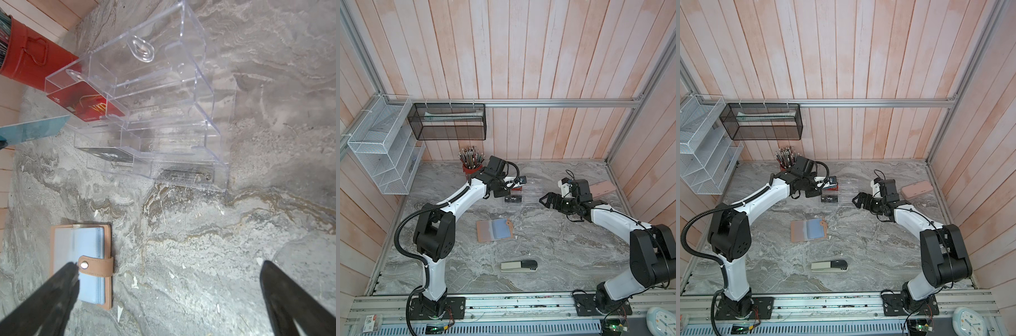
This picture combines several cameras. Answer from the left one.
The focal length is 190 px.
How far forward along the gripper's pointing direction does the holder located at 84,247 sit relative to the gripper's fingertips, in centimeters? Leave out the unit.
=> 14.6
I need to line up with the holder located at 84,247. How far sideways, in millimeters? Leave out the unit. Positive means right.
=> -136
